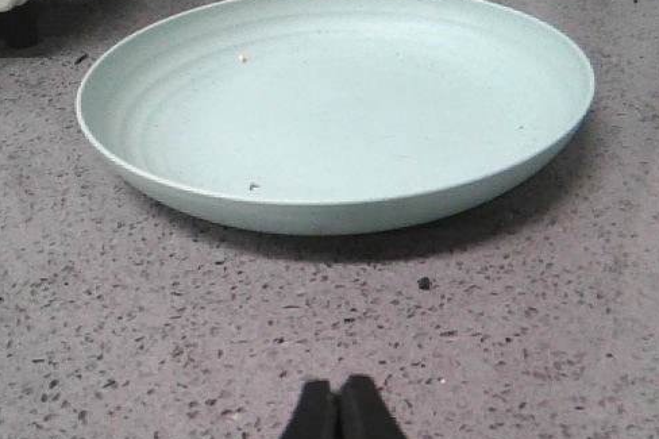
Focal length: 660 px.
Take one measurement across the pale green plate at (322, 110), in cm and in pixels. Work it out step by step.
Physical size ≈ 18.0 cm
Edges: (80, 122), (591, 98)
Apparent size = √((591 − 80)² + (122 − 98)²) = 512 px
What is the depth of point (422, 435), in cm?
15.9
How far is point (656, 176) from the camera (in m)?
0.244
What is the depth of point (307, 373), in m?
0.175
